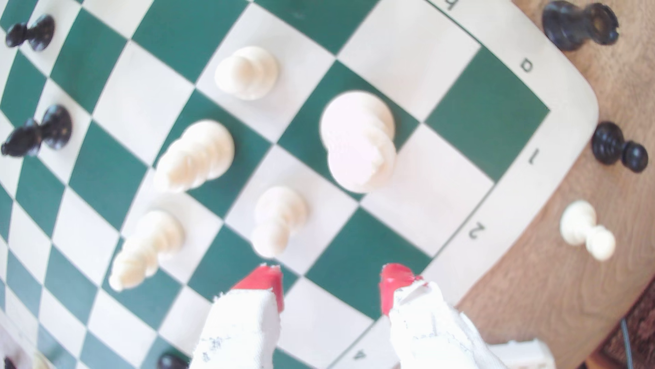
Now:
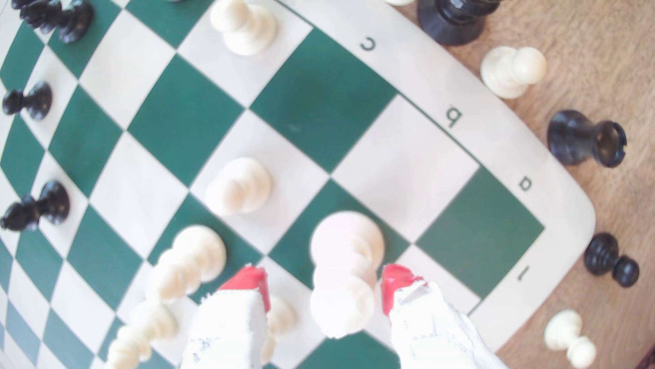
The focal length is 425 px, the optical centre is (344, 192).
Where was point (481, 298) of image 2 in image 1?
[494, 182]
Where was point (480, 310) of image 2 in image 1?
[494, 195]
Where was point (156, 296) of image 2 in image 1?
[165, 182]
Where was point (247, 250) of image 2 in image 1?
[256, 139]
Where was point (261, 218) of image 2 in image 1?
[269, 105]
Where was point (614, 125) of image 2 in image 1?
[604, 7]
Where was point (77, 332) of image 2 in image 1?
[80, 264]
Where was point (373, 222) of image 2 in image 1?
[381, 101]
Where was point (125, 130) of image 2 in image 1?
[129, 39]
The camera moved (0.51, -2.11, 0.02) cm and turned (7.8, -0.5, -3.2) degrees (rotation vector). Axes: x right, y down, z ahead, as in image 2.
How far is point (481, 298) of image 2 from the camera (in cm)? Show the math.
In image 1: (494, 182)
Lens distortion: too large to triangulate
Estimated depth ≈ 14.7 cm
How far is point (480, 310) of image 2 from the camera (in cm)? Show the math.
In image 1: (494, 195)
Lens distortion: too large to triangulate
Estimated depth ≈ 14.8 cm
